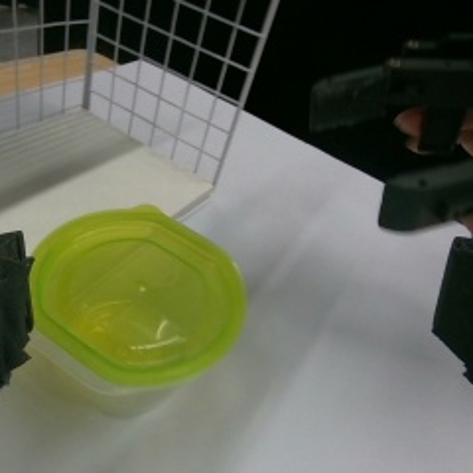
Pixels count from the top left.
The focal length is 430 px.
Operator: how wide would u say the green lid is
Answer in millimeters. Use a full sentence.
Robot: In reality, the green lid is 100 mm wide.
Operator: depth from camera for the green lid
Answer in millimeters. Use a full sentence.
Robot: From where the picture was taken, the green lid is about 214 mm away.
